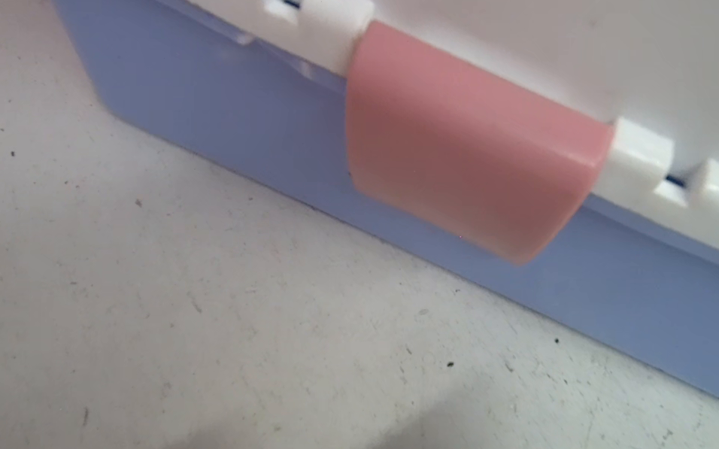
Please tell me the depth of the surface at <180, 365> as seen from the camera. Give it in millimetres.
144 mm
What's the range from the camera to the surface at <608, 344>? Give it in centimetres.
14 cm
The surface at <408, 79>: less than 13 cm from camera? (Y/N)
Y
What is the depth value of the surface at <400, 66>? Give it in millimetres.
86 mm
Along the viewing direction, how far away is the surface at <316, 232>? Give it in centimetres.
17 cm
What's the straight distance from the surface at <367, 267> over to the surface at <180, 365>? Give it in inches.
2 in
